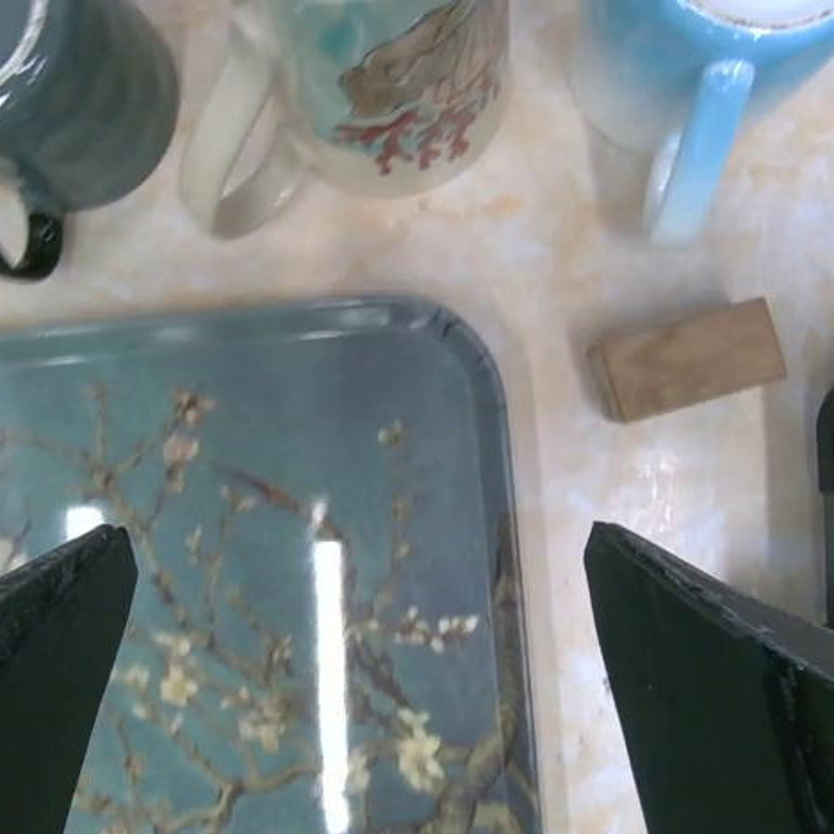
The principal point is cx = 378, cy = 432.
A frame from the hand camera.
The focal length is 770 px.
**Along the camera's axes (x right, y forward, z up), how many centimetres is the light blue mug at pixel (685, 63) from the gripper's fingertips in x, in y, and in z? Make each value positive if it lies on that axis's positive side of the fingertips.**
9.5, 7.7, 13.0

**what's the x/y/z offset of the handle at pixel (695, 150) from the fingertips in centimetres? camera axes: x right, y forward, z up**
10.1, 8.6, 10.7

